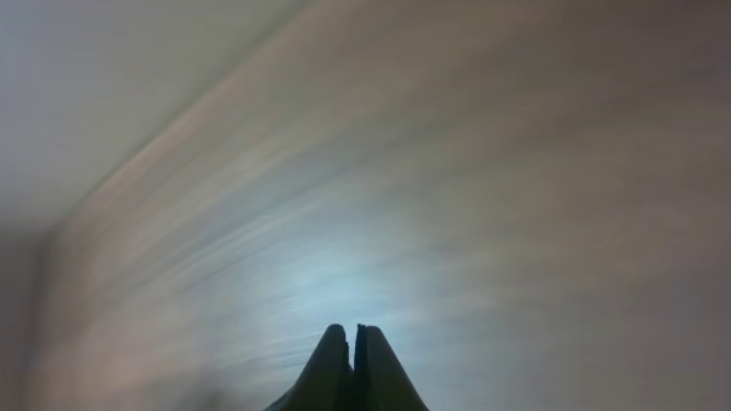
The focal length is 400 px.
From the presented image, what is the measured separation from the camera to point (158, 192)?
59.6 cm

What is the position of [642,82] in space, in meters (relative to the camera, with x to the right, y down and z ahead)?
(0.179, -0.080, 0.255)

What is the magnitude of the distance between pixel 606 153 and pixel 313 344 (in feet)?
0.951

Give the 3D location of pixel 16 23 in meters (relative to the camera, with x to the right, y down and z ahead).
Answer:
(-0.390, -0.203, 0.425)

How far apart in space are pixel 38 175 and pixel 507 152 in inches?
30.80

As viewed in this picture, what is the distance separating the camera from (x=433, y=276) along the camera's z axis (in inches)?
12.46

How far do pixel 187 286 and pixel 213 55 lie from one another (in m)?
0.314

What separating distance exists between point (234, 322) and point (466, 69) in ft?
1.177

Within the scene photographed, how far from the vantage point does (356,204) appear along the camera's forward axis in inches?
14.66

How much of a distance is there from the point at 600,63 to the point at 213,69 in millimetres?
481

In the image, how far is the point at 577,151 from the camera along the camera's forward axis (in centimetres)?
27.1

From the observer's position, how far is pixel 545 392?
0.259m

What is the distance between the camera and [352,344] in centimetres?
35.2

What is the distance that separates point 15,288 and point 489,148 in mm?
1074

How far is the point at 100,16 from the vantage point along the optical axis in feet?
1.441

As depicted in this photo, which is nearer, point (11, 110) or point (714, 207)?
point (714, 207)

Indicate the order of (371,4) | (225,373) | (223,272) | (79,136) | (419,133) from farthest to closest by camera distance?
(79,136)
(223,272)
(225,373)
(371,4)
(419,133)

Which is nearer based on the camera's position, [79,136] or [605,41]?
[605,41]

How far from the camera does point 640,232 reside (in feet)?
0.799

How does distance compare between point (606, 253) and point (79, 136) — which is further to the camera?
point (79, 136)

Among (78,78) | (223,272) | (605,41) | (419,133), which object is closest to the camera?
(605,41)

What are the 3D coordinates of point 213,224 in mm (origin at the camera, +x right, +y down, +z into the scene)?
(-195, 24, 500)

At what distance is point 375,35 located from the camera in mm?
394
